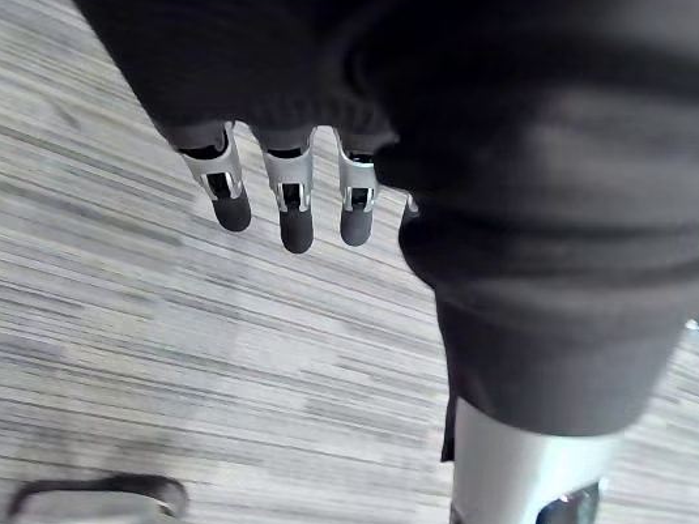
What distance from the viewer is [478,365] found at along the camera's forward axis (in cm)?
7.4

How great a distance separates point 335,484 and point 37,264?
511mm

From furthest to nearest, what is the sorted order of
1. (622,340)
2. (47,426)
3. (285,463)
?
(285,463), (47,426), (622,340)

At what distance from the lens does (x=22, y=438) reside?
44.7cm

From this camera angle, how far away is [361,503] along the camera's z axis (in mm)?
609

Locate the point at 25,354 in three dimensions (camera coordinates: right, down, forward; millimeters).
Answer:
(-387, 111, 461)

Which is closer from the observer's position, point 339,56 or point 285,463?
point 339,56

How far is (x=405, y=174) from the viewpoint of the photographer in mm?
68

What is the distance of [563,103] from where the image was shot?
49 mm

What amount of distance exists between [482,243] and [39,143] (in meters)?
0.614

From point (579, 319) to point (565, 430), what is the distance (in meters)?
0.025

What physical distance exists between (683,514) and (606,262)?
1.345 meters

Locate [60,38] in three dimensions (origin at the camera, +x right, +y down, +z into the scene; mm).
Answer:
(-372, -286, 529)

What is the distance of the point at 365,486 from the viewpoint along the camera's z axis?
61.6cm

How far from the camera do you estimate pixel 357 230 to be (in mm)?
209

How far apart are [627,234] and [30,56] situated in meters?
0.680

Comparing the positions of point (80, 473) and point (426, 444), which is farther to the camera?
point (426, 444)

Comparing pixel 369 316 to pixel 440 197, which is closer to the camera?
pixel 440 197

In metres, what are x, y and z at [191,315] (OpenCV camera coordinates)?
(-0.219, 0.075, 0.544)

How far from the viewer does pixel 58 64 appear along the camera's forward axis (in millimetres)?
523

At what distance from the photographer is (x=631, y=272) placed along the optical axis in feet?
0.194

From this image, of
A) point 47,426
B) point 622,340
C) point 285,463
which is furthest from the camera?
point 285,463

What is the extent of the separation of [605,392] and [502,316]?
23 mm
